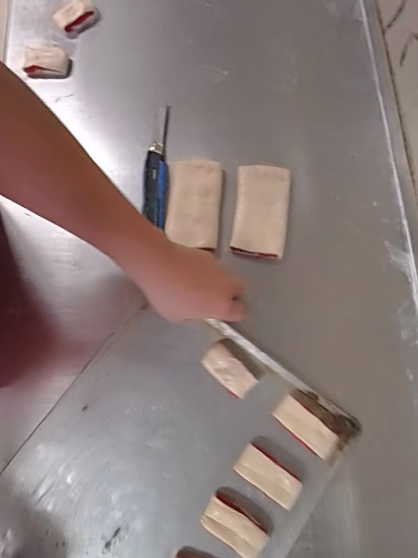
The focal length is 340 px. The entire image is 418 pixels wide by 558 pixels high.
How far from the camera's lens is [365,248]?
0.491 metres

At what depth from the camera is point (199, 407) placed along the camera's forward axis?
42.5 centimetres

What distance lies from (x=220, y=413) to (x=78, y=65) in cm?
59.8

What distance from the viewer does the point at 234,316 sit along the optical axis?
0.391 metres

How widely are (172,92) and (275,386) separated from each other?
49.0 cm

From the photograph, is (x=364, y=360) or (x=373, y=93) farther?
(x=373, y=93)

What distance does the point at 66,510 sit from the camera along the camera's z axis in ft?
1.324

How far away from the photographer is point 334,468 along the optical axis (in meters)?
0.415

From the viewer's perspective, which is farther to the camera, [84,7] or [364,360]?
[84,7]

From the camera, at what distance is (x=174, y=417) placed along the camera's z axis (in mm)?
425

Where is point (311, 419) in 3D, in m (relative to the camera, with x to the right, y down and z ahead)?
(0.127, 0.173, 0.415)

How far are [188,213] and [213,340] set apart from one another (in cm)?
18.1

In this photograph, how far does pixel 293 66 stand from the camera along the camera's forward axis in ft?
1.836

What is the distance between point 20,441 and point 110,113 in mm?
494

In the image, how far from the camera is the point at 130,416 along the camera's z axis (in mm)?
425

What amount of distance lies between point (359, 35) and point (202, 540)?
79.1cm

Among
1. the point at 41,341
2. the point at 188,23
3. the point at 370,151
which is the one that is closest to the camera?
the point at 41,341

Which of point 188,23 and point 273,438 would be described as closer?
point 273,438

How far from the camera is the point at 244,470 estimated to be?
405mm

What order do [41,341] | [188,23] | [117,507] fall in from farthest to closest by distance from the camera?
[188,23] > [41,341] > [117,507]

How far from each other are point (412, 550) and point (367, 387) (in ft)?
0.635

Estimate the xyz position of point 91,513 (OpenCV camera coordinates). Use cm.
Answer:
(-14.2, 28.1, 40.4)

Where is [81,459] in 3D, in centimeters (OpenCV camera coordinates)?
(-15.8, 22.3, 41.5)
